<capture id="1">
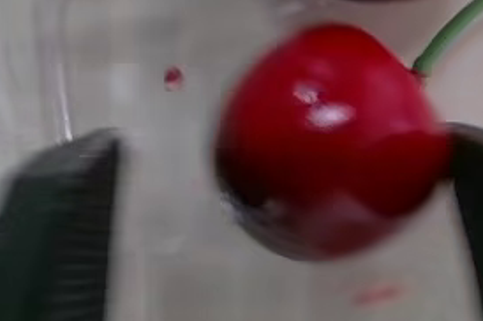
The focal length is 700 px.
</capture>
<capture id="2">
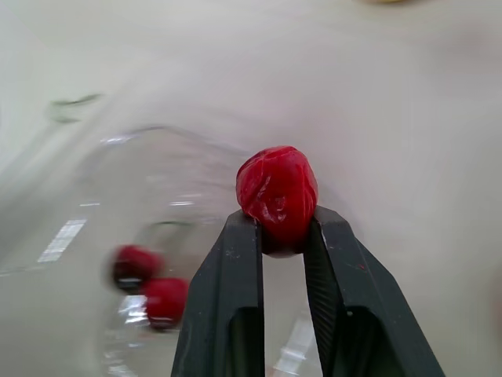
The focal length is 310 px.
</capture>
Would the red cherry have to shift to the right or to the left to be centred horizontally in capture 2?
Right.
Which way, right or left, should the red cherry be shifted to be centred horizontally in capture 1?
Left.
